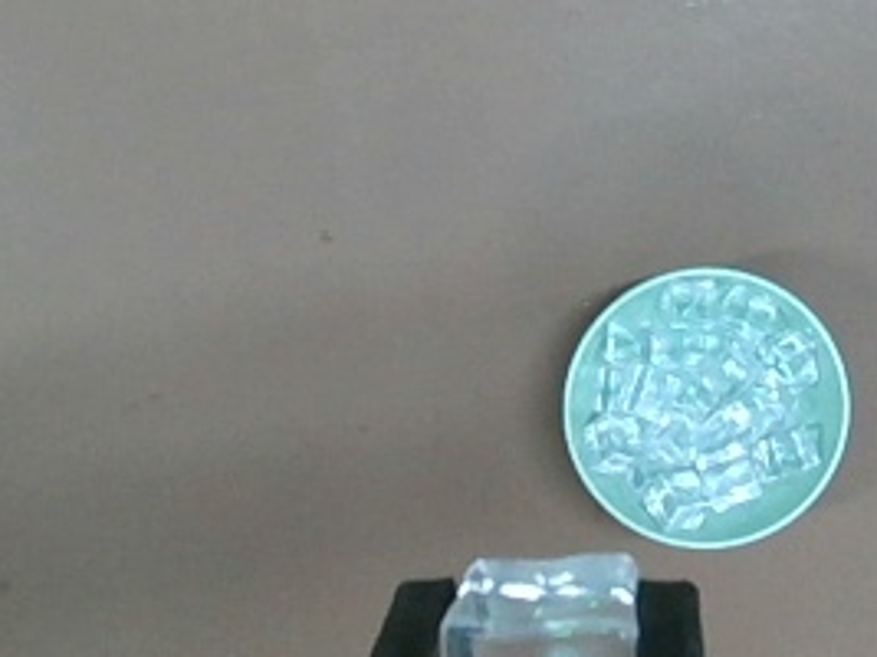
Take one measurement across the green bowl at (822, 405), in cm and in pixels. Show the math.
Physical size ≈ 13.5 cm
Edge pixels: (563, 407), (849, 407)
Apparent size = 849 - 563 = 286 px
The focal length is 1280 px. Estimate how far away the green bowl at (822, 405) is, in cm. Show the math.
Distance from the camera = focal length * physical size / apparent size = 1280 * 13.5 / 286 = 60.4 cm
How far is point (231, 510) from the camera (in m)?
0.650
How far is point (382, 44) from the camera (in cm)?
63.1
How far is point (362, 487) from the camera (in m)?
0.649
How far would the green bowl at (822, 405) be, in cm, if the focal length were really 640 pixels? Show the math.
Distance from the camera = focal length * physical size / apparent size = 640 * 13.5 / 286 = 30.2 cm
